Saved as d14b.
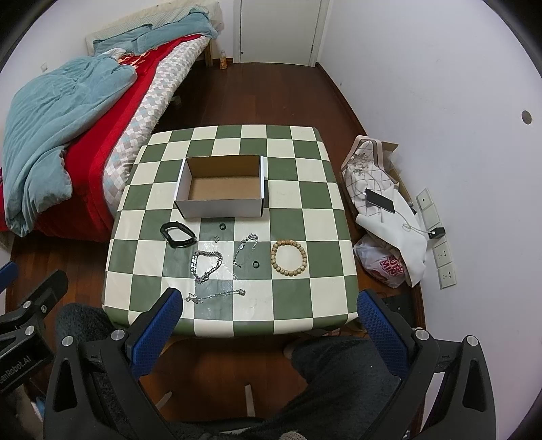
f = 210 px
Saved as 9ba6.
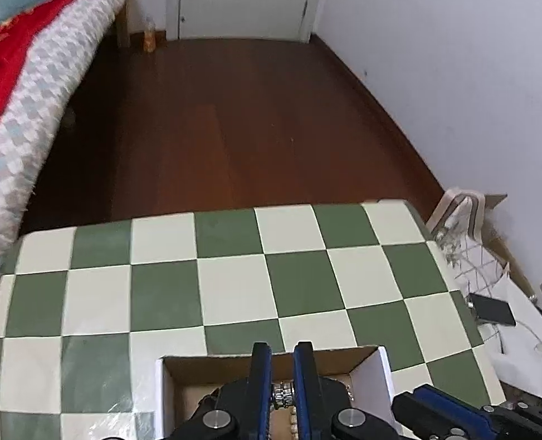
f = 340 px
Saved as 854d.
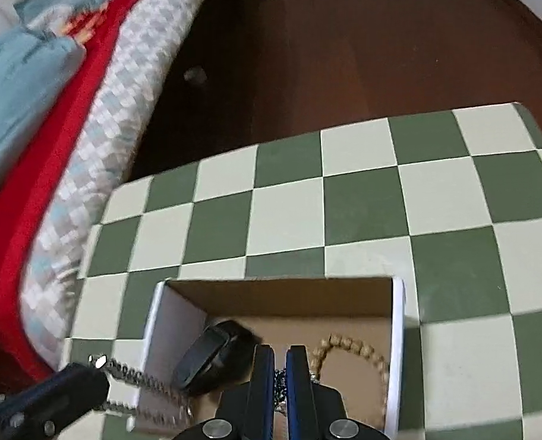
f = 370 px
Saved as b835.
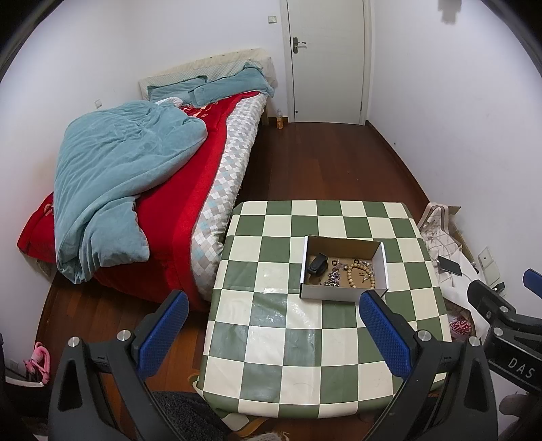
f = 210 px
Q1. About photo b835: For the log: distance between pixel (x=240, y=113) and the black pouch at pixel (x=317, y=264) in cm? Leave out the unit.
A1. 116.9

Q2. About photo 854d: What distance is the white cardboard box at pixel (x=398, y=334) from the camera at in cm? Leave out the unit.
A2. 19.0

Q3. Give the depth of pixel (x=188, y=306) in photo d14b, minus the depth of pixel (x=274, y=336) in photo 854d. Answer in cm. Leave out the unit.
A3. 7.0

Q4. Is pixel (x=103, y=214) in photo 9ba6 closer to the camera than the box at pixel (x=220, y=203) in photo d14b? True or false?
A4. false

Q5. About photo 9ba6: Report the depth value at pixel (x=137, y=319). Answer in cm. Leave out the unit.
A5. 30.9

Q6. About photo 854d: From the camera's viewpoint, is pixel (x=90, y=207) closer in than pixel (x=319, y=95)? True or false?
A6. true

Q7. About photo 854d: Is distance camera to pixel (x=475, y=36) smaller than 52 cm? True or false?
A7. false

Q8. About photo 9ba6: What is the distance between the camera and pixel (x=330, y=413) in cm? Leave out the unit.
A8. 7.6

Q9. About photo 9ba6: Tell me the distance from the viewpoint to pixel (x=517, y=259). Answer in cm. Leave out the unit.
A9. 80.2

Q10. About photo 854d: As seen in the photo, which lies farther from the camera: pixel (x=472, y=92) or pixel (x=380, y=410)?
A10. pixel (x=472, y=92)

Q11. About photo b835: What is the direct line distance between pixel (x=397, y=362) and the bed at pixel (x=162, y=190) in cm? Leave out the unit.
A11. 74.2

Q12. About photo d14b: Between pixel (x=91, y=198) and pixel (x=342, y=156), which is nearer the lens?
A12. pixel (x=91, y=198)

